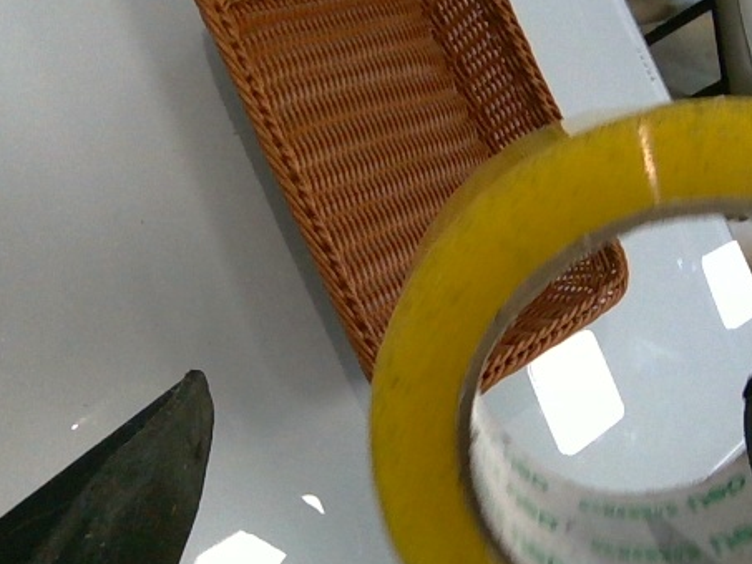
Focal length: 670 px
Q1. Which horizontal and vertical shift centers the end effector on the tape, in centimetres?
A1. 1.4 cm right; 3.8 cm down

